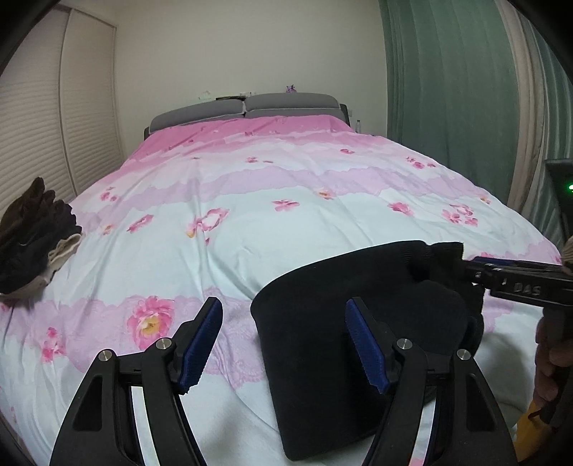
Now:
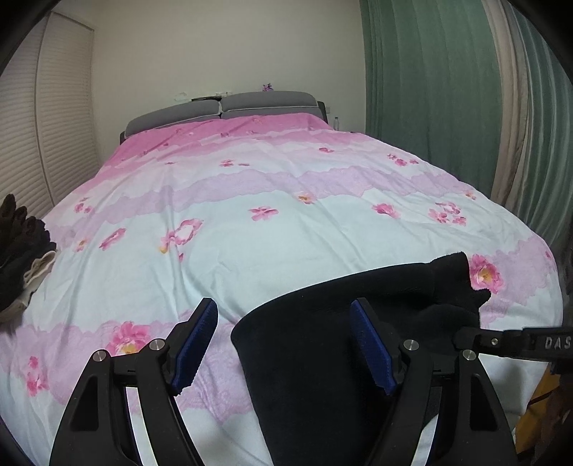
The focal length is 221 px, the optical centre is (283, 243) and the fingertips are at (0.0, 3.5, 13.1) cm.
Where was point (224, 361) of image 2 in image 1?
[241, 334]
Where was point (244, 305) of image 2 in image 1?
[264, 284]
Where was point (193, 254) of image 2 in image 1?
[218, 239]
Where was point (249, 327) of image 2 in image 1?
[265, 301]
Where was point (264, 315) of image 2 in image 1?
[279, 291]
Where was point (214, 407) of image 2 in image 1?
[229, 374]
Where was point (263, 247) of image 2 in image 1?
[284, 235]
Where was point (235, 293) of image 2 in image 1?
[257, 274]
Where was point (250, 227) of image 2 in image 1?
[273, 216]
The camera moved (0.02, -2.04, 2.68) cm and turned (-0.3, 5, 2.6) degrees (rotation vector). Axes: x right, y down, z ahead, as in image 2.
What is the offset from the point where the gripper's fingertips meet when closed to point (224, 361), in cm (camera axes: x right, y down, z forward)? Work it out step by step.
Match in image 1: (241, 334)
Lens distortion: too large to triangulate
Estimated depth ≈ 20.1 cm
Right of the camera ≈ -6.1 cm
Down from the camera ≈ 12.3 cm
Offset = (right, down, depth) - fingertips = (-6.1, 12.3, 20.1) - (0.0, 3.5, 13.1) = (-6.1, 8.8, 7.0) cm
Between the fingers? no
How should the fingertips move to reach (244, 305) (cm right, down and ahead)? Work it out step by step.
Match in image 1: (264, 284)
Lens distortion: too large to triangulate
Estimated depth ≈ 25.1 cm
Right of the camera ≈ -4.6 cm
Down from the camera ≈ 7.3 cm
Offset = (right, down, depth) - fingertips = (-4.6, 7.3, 25.1) - (0.0, 3.5, 13.1) = (-4.6, 3.8, 12.0) cm
Between the fingers? no
